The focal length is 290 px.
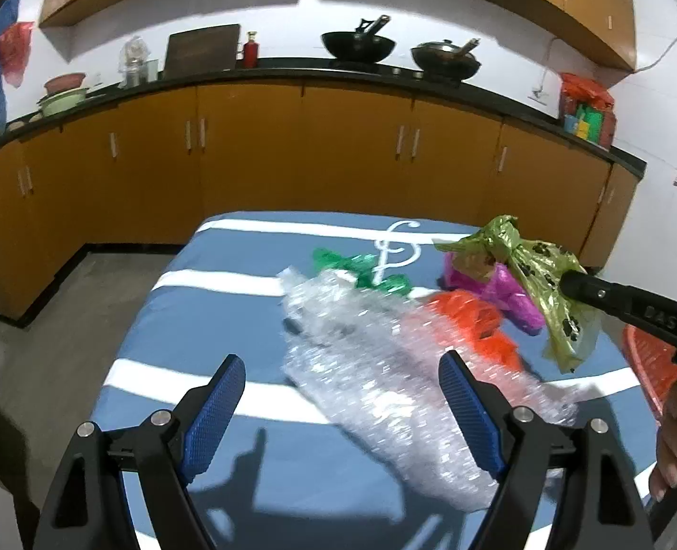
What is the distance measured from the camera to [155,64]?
3.220 feet

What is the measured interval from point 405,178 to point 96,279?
4.683ft

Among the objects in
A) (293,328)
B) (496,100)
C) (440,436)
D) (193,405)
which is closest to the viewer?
(193,405)

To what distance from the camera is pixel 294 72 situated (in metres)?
0.788

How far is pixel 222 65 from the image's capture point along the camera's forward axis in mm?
1109

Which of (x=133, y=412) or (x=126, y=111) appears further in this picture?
(x=126, y=111)

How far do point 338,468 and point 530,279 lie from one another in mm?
179

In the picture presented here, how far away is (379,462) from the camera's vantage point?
0.157m

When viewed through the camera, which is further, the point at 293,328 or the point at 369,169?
the point at 369,169

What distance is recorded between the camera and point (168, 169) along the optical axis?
3.108ft

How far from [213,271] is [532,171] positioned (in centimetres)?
128.0

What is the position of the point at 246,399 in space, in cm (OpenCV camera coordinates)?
(-6.6, 8.8, 18.8)

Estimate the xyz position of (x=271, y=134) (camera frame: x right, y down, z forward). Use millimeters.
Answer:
(-236, -488, 918)

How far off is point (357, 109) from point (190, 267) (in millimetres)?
832

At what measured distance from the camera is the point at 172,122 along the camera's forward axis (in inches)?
33.23

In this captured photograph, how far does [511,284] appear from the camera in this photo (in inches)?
9.96

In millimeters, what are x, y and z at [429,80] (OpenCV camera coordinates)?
(395, -863, 1039)

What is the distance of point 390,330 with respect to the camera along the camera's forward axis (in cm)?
17.9

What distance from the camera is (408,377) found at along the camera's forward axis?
0.172 meters

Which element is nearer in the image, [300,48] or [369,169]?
[369,169]

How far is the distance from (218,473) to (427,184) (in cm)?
110.7

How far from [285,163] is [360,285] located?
860 mm

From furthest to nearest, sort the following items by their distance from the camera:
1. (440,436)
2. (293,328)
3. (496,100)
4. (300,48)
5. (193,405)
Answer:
(496,100) > (300,48) > (293,328) > (440,436) > (193,405)
